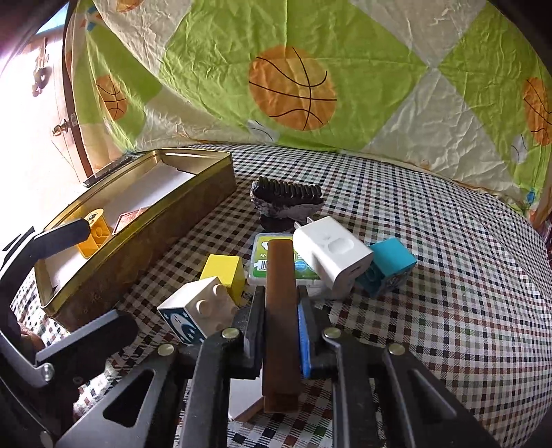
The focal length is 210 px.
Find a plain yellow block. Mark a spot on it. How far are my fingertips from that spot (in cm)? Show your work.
Where the fingertips would meet: at (280, 295), depth ≈ 12.9 cm
Plain yellow block: at (226, 272), depth ≈ 14.3 cm
Forward = object depth − fingertip depth = 14.3 − 12.9 = 1.4 cm
Right of the fingertips ≈ -3.7 cm
Down from the fingertips ≈ -1.2 cm
Total distance = √(forward² + right² + down²) = √(1.4² + (-3.7)² + (-1.2)²) = 4.1 cm
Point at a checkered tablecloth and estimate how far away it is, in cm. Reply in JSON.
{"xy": [449, 276], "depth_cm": 16.1}
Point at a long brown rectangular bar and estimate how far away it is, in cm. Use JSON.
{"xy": [281, 296], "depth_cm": 10.5}
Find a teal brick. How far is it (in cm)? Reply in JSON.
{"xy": [392, 264], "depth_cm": 14.0}
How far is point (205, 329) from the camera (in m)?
0.102
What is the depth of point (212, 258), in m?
0.152
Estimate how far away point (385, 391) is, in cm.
5.3
